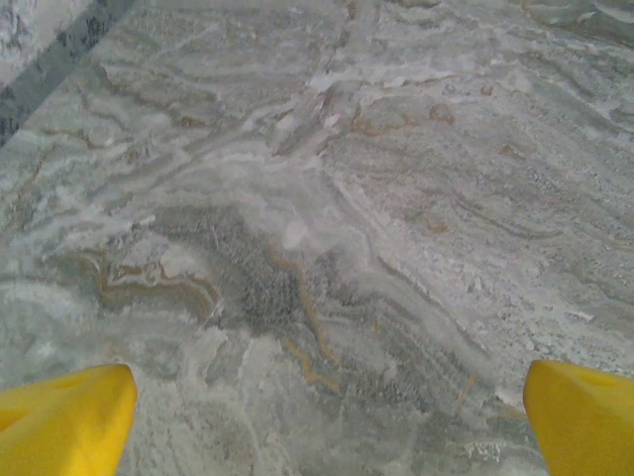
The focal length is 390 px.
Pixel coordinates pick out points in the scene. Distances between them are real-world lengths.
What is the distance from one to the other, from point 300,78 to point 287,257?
0.122 meters

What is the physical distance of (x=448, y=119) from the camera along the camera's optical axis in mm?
213

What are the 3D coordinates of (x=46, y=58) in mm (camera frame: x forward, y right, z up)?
(276, -198, 129)

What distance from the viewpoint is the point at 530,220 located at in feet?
0.588

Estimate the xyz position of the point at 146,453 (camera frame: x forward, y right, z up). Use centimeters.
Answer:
(13.9, -6.4, -7.8)

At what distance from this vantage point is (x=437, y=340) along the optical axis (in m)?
0.154

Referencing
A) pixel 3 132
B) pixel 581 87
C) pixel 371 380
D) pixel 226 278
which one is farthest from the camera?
pixel 3 132

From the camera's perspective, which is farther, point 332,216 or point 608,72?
point 608,72

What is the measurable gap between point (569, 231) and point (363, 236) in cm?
9.4

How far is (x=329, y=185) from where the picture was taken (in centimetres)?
19.5

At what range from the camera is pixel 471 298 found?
162 mm

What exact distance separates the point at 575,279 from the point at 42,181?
0.870 ft

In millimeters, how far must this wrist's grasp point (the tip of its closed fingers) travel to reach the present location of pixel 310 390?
59

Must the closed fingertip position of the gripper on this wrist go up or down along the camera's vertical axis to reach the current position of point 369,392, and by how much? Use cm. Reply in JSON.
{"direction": "down", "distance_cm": 2.3}

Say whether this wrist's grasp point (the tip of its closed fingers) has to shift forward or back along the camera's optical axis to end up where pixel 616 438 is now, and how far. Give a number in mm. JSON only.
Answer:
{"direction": "back", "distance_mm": 28}

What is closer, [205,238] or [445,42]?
[205,238]

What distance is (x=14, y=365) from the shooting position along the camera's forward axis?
0.516 feet

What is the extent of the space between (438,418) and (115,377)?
10.9cm

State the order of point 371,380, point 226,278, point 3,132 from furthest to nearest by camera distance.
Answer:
1. point 3,132
2. point 226,278
3. point 371,380

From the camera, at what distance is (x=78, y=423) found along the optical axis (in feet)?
0.243

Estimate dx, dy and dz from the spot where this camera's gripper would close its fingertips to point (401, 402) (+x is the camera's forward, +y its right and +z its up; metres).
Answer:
(0.051, 0.028, -0.025)

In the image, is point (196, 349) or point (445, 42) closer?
point (196, 349)

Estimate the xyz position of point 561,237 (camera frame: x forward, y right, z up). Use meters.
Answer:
(0.174, 0.108, 0.001)

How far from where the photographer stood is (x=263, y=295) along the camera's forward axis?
167 mm

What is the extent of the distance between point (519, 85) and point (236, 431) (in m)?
0.232

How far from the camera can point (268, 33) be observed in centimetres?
26.1

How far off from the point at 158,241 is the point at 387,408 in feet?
0.411
